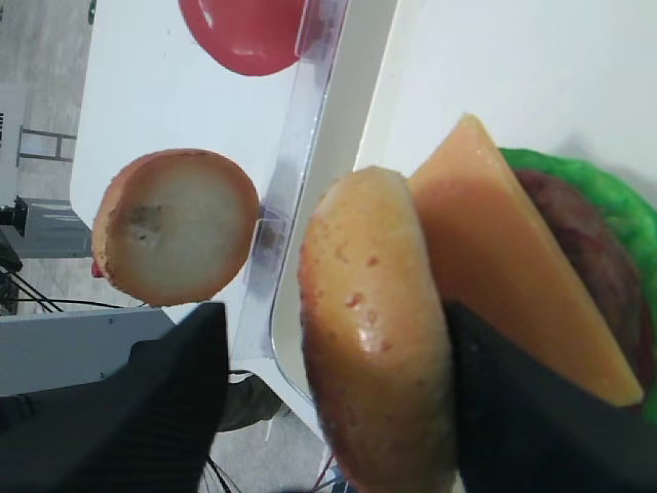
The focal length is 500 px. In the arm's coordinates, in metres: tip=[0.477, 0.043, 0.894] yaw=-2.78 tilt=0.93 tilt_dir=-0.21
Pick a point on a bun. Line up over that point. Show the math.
Bun: at (177, 218)
Where the gripper would land: (329, 333)
Error right in the image ~ -0.175 m
Error up in the image ~ 0.043 m
Image right, in the arm's axes = (cos(yaw), sin(yaw)) = (cos(-2.78), sin(-2.78)) = (-0.935, -0.354)
Image up, in the arm's axes = (-sin(yaw), cos(yaw)) = (0.354, -0.935)
Move = error right * image right + error up * image up = -0.175 * (-0.935, -0.354) + 0.043 * (0.354, -0.935) = (0.179, 0.022) m
New position = tip + move = (0.477, 0.043) + (0.179, 0.022) = (0.656, 0.065) m
Distance to move = sqrt(0.179**2 + 0.022**2) = 0.180 m
Lined up before the move (within 0.02 m)? 0.180 >= 0.02, so no
